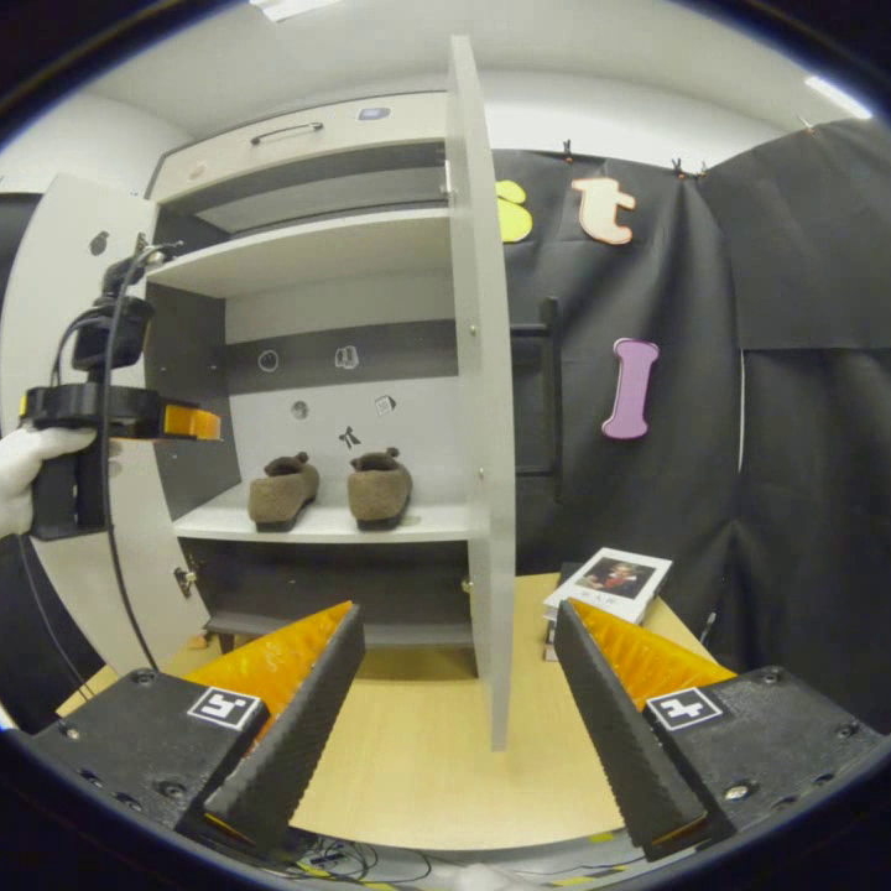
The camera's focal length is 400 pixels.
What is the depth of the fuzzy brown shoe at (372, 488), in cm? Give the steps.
True size ≈ 8.6 cm
Opposite edges: (348, 488), (410, 488)
Size in pixels = 410 - 348 = 62 px
Depth = focal length × true size / size in pixels = 400 × 8.6 / 62 = 55.5 cm
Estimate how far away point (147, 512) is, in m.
0.435
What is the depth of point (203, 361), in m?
0.613
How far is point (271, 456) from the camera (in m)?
0.768
